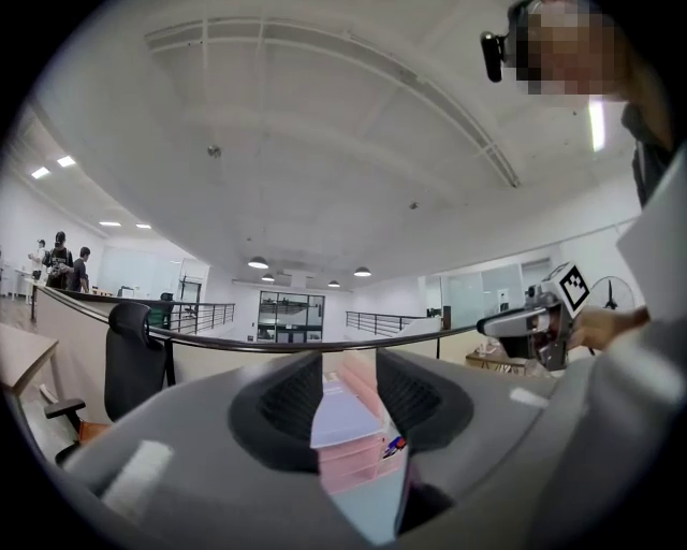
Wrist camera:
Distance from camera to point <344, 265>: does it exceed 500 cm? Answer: yes
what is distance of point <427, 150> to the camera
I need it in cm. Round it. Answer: From the lens, point <427, 150> is about 208 cm away.
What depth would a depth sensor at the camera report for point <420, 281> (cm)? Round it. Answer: Measured from the camera, point <420, 281> is 457 cm away.
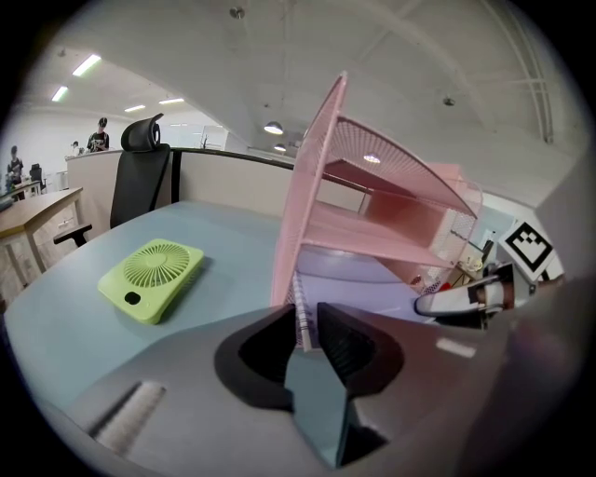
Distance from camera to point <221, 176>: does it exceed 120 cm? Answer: no
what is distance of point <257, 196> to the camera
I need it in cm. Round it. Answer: From the lens, point <257, 196> is about 63 cm away.
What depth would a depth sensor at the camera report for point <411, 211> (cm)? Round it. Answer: Measured from the camera, point <411, 211> is 24 cm away.
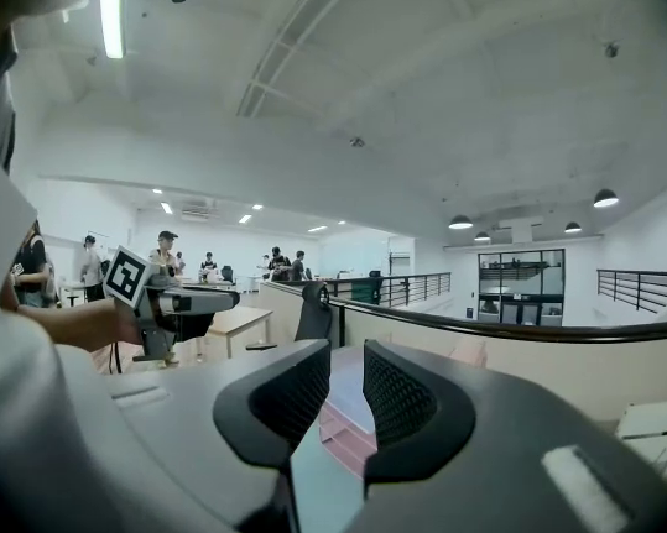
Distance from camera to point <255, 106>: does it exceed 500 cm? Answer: no
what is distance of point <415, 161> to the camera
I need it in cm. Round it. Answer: From the lens, point <415, 161> is about 327 cm away.
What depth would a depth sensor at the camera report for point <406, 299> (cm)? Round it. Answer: Measured from the camera, point <406, 299> is 509 cm away.
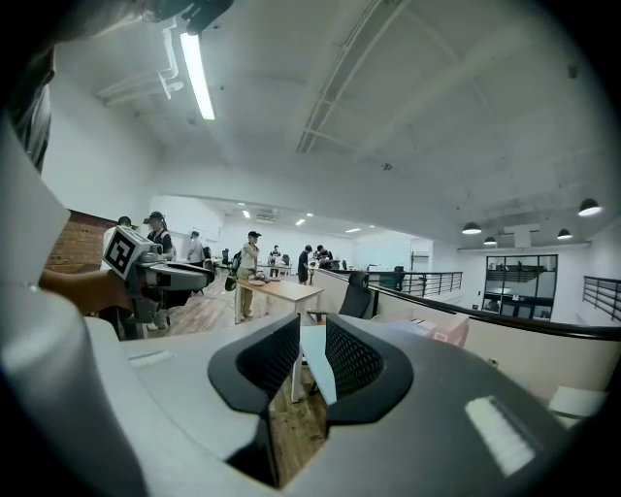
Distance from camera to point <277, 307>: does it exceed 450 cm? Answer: no
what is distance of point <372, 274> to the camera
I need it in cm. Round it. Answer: From the lens, point <372, 274> is about 338 cm away.
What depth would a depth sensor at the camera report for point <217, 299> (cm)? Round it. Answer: Measured from the camera, point <217, 299> is 295 cm away.
